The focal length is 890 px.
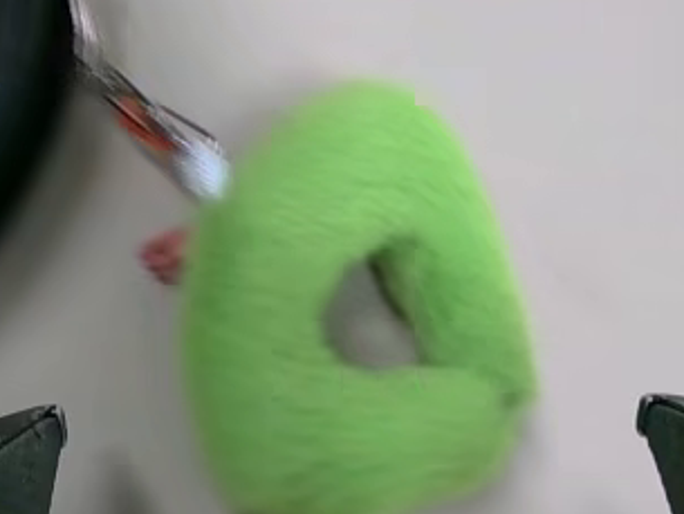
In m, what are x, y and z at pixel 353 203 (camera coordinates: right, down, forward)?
(0.001, -0.008, 0.132)

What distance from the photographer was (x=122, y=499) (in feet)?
0.381

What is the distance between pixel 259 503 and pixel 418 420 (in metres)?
0.025

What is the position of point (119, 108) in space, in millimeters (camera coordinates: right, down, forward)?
(-37, -24, 146)

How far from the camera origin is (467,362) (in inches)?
5.05

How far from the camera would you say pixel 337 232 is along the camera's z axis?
5.10 inches

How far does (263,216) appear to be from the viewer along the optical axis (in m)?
0.126

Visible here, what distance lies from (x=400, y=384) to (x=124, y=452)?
4.0cm

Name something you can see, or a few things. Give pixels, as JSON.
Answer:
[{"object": "green fluffy charm", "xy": [348, 310]}]

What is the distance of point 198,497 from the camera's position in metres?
0.121

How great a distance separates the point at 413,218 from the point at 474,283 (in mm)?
13

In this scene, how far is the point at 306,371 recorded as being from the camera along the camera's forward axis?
0.392 feet

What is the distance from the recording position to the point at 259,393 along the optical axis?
11.6 centimetres

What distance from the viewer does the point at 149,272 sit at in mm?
136
